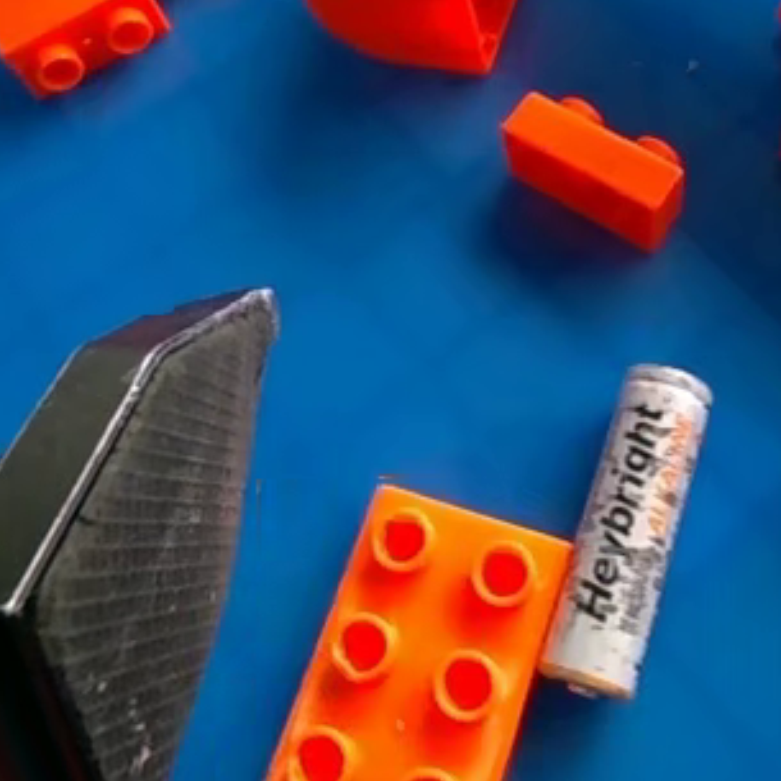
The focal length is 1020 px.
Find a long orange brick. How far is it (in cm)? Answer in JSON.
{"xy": [370, 687], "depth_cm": 14.0}
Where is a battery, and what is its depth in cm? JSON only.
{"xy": [623, 533], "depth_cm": 14.5}
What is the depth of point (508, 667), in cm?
13.9
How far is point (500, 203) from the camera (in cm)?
18.5
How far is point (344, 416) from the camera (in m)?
0.170
